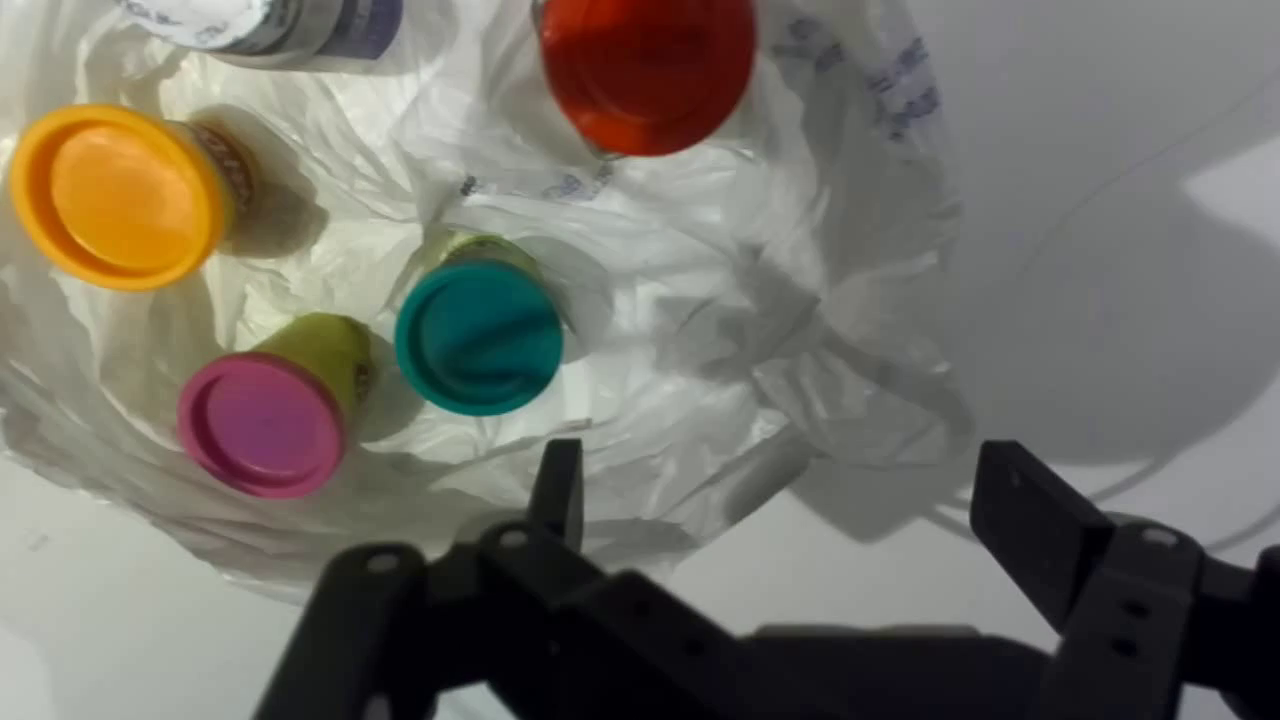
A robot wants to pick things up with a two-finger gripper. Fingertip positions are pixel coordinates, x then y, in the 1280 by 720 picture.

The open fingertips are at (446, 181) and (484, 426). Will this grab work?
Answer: Yes

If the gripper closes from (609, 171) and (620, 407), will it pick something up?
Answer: No

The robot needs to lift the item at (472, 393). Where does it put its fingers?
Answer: [[389, 266], [590, 354]]

